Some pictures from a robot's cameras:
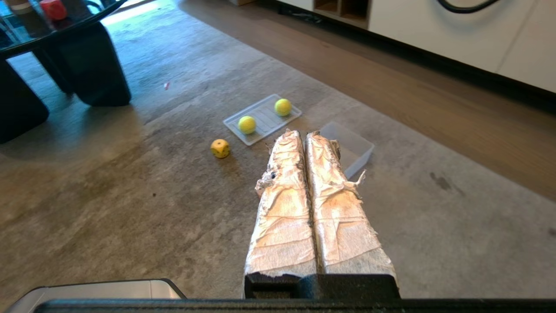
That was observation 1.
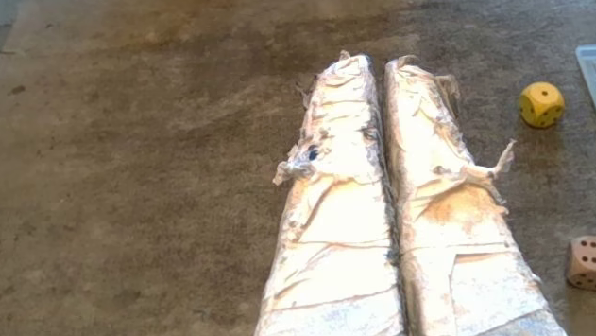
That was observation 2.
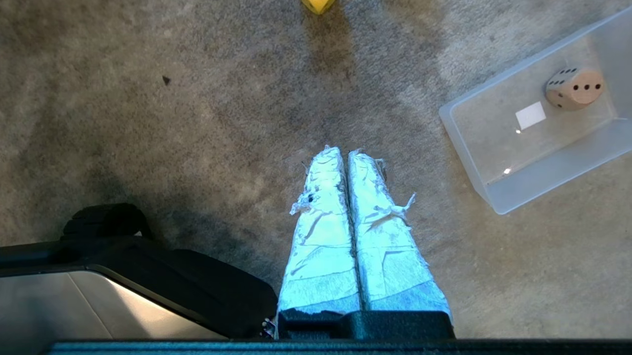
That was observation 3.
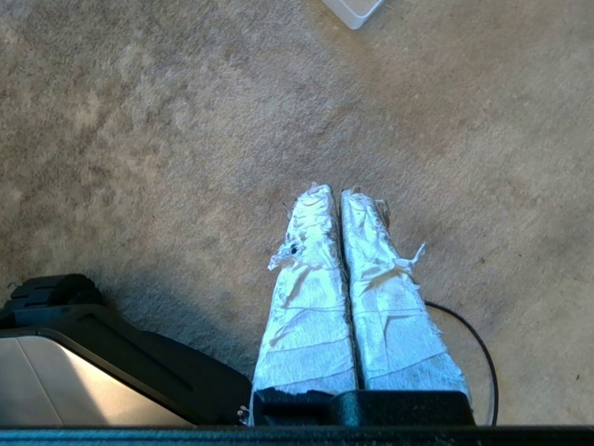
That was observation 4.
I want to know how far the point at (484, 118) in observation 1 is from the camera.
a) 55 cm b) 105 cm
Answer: b)
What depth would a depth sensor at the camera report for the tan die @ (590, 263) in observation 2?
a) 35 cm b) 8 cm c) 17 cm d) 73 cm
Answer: d)
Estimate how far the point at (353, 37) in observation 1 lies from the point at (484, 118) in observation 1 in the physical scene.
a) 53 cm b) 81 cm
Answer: b)
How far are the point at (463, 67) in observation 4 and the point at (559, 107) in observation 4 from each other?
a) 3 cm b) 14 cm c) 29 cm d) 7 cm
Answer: b)
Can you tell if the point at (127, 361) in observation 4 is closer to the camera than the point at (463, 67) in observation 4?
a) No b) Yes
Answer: b)
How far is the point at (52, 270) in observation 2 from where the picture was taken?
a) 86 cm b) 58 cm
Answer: a)
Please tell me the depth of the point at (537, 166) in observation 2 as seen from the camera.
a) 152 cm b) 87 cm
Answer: b)
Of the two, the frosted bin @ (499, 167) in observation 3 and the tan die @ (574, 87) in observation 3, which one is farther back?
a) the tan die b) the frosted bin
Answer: b)
